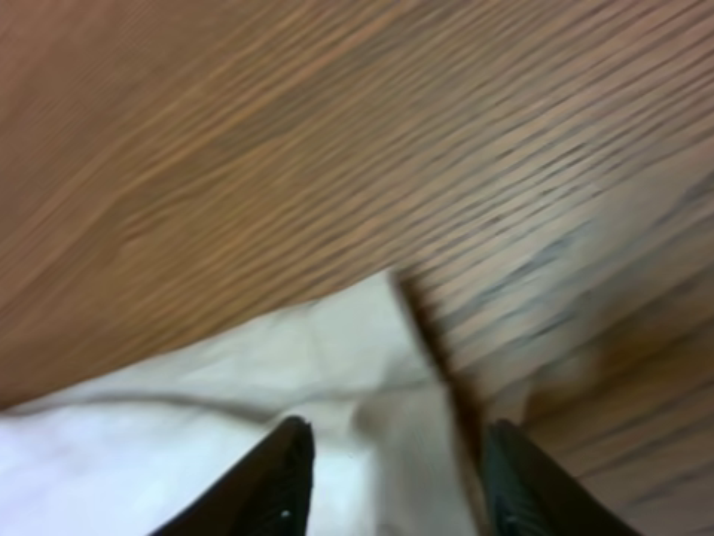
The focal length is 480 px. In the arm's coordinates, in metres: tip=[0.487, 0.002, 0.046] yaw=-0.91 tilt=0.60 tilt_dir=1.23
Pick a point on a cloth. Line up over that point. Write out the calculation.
Cloth: pixel (91, 462)
Spot straight below the gripper: (457, 393)
Error right in the picture ≈ -0.157 m
Error up in the picture ≈ -0.040 m
Picture right, in the arm's axes = (cos(yaw), sin(yaw)) = (cos(-0.91), sin(-0.91)) = (0.614, -0.790)
Picture up, in the arm's axes = (-sin(yaw), cos(yaw)) = (0.790, 0.614)
Move = error right * picture right + error up * picture up = -0.157 * (0.614, -0.790) + (-0.040) * (0.790, 0.614) = (-0.128, 0.099) m
New position = tip + move = (0.487, 0.002) + (-0.128, 0.099) = (0.359, 0.101) m
Distance to move = sqrt((-0.128)^2 + 0.099^2) = 0.162 m
Lined up before moving (within 0.02 m)? 0.162 >= 0.02, so no
